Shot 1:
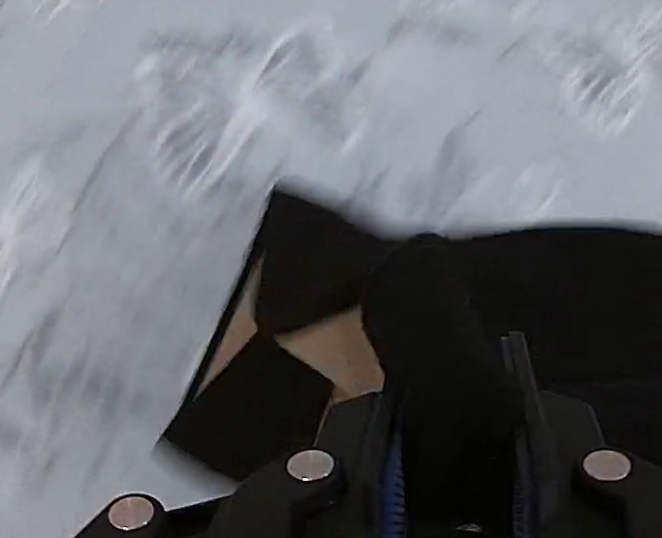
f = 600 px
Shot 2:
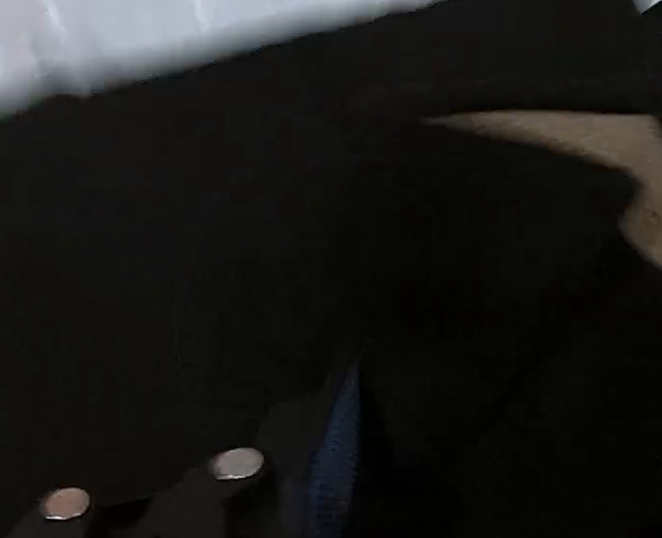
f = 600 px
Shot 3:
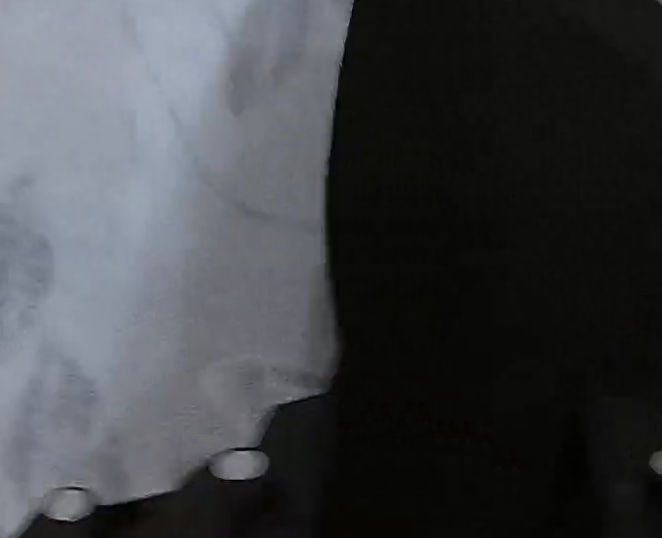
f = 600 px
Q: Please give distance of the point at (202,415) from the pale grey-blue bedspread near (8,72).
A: 96 mm
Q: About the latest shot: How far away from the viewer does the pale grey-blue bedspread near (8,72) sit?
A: 131 mm
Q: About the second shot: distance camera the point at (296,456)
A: 86 mm
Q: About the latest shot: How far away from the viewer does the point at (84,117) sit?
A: 136 mm
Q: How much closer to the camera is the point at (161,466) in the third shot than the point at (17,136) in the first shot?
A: 187 mm
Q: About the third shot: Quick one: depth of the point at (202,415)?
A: 125 mm
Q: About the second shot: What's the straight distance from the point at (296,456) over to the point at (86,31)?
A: 386 mm
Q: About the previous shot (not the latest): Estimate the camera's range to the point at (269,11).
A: 299 mm
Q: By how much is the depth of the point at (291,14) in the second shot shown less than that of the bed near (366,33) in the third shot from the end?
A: 72 mm
